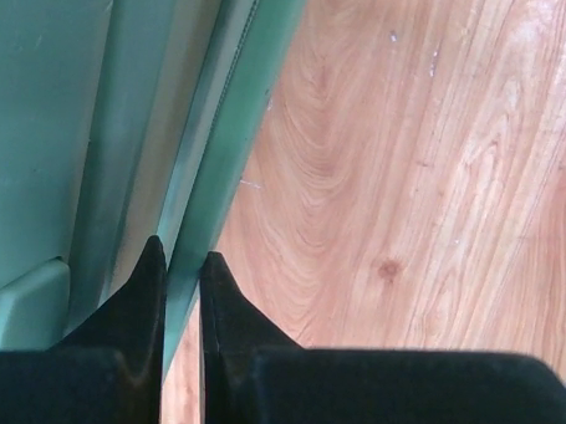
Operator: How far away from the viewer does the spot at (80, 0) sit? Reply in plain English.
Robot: It's roughly 69 mm from the lens.
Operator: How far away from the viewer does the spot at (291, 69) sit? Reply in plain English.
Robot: It's roughly 295 mm from the lens.
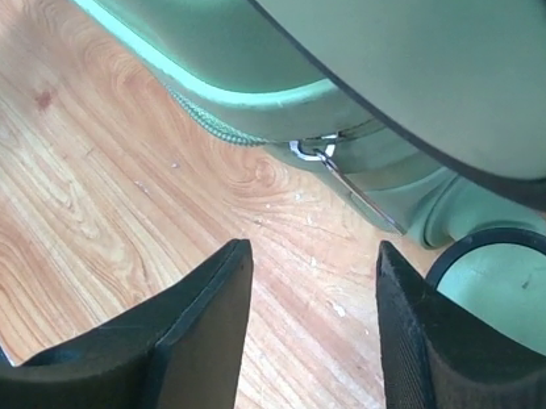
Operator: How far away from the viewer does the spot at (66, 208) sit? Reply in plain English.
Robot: It's roughly 353 mm from the lens.
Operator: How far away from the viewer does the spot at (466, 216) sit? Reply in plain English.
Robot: It's roughly 204 mm from the lens.
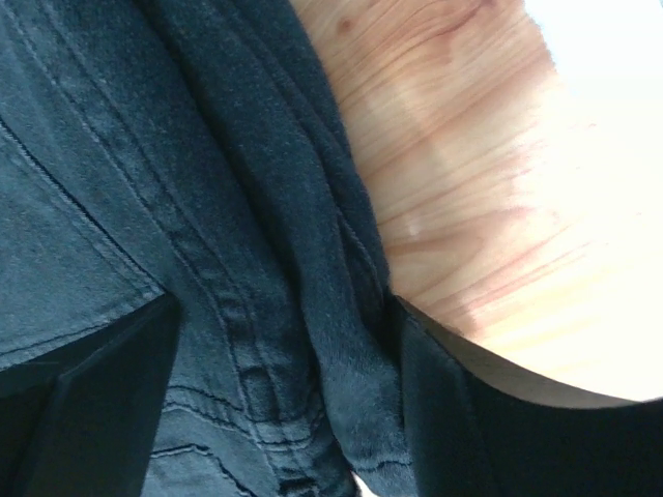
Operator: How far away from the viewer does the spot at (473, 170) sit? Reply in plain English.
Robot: It's roughly 123 mm from the lens.
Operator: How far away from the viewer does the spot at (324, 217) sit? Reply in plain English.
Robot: It's roughly 117 mm from the lens.
